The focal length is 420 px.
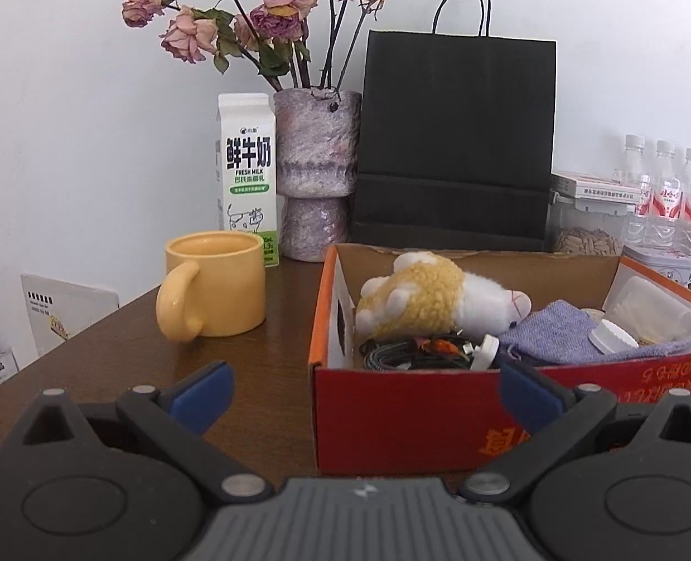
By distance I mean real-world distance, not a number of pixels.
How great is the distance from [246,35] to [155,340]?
0.442 metres

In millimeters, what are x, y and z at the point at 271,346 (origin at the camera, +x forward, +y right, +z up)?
(351, -64, -57)

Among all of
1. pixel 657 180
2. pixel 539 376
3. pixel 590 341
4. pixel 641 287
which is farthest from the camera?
pixel 657 180

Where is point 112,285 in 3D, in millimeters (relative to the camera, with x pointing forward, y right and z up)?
(835, -526, -16)

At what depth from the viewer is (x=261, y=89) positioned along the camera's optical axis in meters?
0.632

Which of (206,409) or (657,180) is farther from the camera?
(657,180)

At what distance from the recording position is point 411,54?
1.573ft

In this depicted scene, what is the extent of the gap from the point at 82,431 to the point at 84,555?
3.6 cm

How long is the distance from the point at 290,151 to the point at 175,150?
30.7 centimetres

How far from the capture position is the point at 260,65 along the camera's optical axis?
506 mm

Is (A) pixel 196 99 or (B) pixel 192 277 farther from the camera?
(A) pixel 196 99

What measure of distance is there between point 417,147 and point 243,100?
9.37 inches

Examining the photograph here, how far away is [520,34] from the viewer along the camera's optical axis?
514 mm

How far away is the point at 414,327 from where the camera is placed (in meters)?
0.289

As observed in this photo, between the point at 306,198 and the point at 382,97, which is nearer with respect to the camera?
the point at 382,97

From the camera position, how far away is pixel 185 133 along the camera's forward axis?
688mm

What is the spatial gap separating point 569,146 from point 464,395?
53.3cm

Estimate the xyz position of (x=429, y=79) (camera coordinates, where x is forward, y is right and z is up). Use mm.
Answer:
(483, 106, 258)

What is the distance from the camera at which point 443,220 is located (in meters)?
0.527

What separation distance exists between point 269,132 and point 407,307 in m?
0.333

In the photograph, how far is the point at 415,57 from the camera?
479mm

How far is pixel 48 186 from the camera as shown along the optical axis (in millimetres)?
810

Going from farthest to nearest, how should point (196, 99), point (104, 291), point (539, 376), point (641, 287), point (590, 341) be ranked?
1. point (104, 291)
2. point (196, 99)
3. point (641, 287)
4. point (590, 341)
5. point (539, 376)
